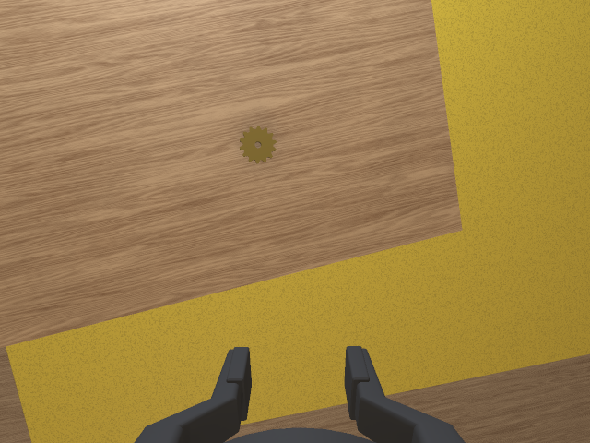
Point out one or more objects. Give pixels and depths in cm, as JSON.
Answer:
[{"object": "gear", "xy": [260, 138], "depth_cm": 40.4}]

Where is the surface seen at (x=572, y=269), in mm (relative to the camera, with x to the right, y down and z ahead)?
(393, 67, 502)

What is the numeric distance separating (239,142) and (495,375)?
1.61m

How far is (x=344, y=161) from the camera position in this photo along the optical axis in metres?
0.43

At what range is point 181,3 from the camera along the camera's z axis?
1.259 ft

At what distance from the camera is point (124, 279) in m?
0.42

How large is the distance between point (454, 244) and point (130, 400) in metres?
0.46

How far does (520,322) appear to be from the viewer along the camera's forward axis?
50.3 centimetres

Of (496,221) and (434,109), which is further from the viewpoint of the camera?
(496,221)

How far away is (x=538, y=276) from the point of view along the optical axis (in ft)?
1.63

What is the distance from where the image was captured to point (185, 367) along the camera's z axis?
1.463 feet

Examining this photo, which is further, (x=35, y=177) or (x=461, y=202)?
(x=461, y=202)

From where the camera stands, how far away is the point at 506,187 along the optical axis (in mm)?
469

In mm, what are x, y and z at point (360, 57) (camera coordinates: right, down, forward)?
(78, -193, 418)

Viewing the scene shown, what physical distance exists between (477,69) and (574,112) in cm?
15.0

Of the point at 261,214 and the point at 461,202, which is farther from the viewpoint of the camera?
the point at 461,202

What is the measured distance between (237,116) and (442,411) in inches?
62.43

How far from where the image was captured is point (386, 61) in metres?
0.42
